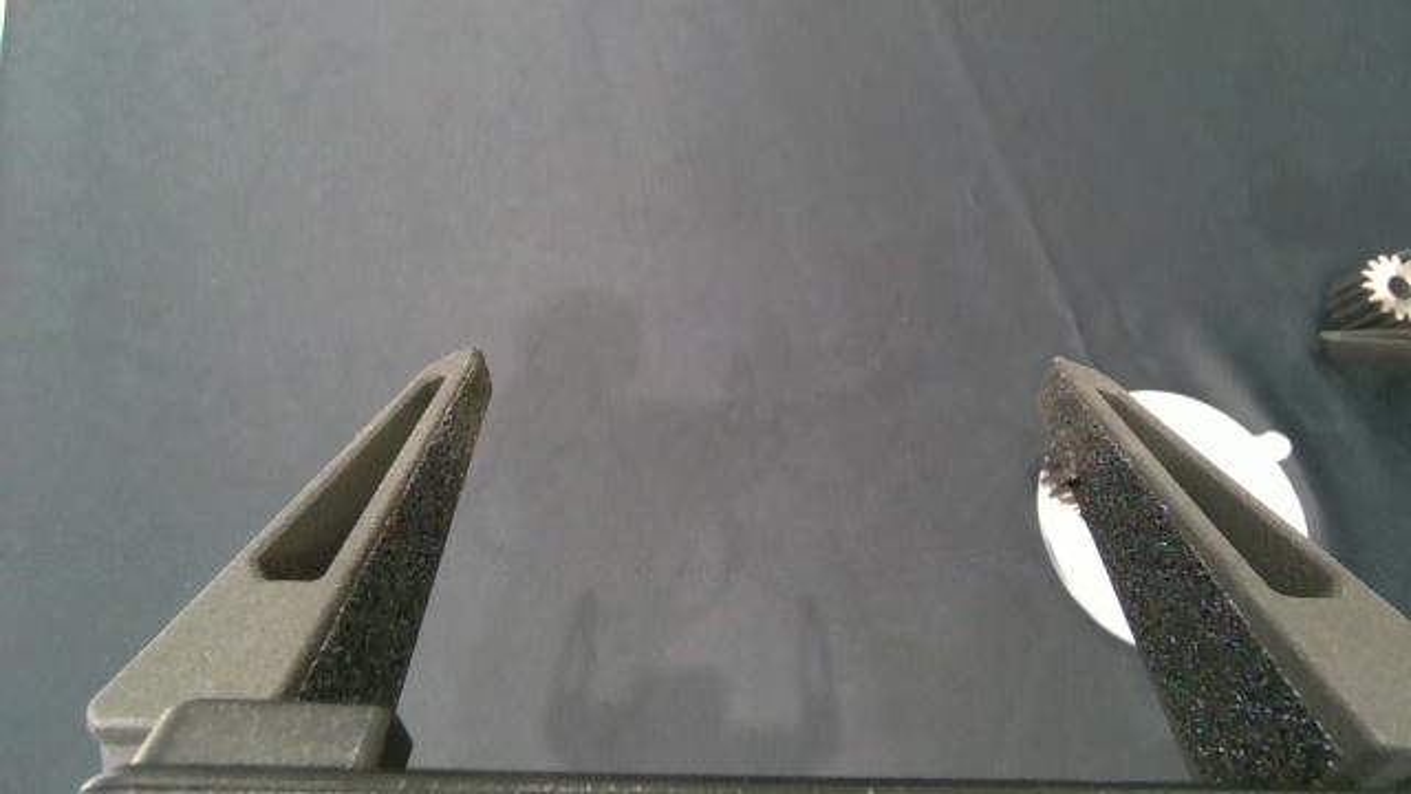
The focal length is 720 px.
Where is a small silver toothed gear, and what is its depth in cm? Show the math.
Position in the image: (1370, 301)
Endpoints: (1370, 261), (1370, 327)
Apparent span = 327 - 261 = 66 px
Real span: about 3.9 cm
Depth = focal length * real span / apparent span = 720 * 3.9 / 66 = 42.5 cm
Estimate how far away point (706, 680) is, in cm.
33.6
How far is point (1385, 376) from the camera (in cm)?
40.9
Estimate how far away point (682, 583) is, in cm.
35.0
